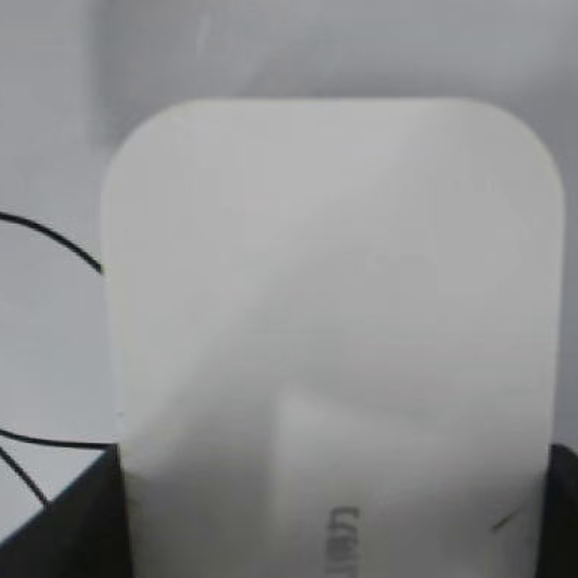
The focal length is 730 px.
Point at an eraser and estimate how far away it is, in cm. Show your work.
Pixel: (332, 332)
Edges: (120, 409), (553, 409)
Size in pixels = 553 - 120 = 433 px
Real size ≈ 5.8 cm
Distance = focal length × real size / size in pixels = 730 × 5.8 / 433 = 9.8 cm
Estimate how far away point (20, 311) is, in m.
0.136
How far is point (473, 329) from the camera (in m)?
0.096
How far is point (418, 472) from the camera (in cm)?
10.0
